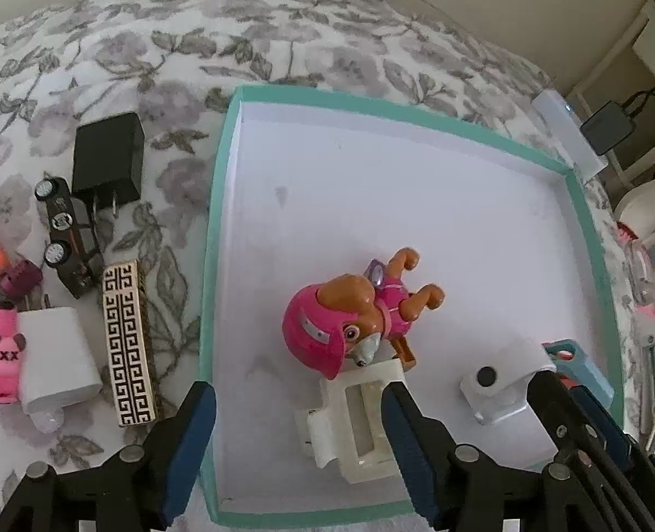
Estimate the distance that separates the surface at [358, 510] and the surface at [297, 168].
Roughly 18.9 centimetres
The surface at [50, 140] — depth?
Roughly 17.7 centimetres
The surface at [50, 140] from the surface at [414, 191], distance?
Roughly 26.8 centimetres
what is the distance from camera to the surface at [524, 141] minus the distance to the surface at [227, 296]
Roughly 12.3 centimetres
what's the real distance the surface at [227, 296] to the surface at [515, 392]
Roughly 15.5 centimetres
Verify: the surface at [297, 168] has smaller depth from the camera than the surface at [358, 510]. (yes/no)
No
